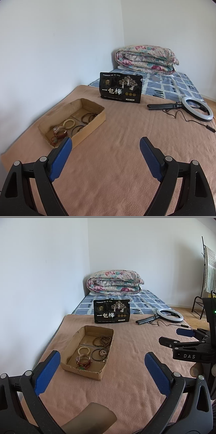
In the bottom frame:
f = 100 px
The open cardboard box at <69, 344> appears at a camera distance of 414mm.
The point at <145, 324> and the point at <120, 264> differ in depth, and the closer of them is the point at <145, 324>.
From where the picture was taken, the point at <116, 374> is about 355mm away.
Out of the point at <41, 294> and the point at <164, 342>, the one further from the camera is the point at <41, 294>.
The direct distance between the point at <164, 368> and the open cardboard box at <69, 344> works out to 403mm.
The camera sees the point at <164, 368> at a depth of 74mm.
